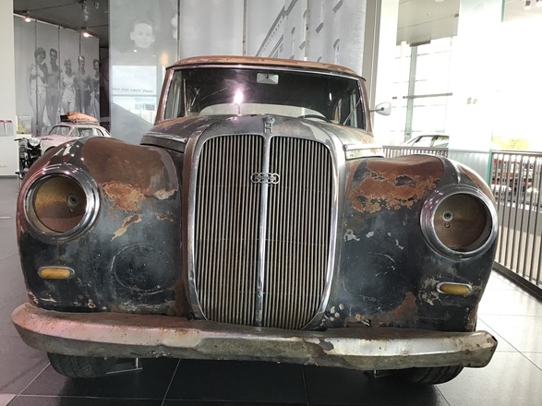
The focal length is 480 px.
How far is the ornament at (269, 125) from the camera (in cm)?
166.0
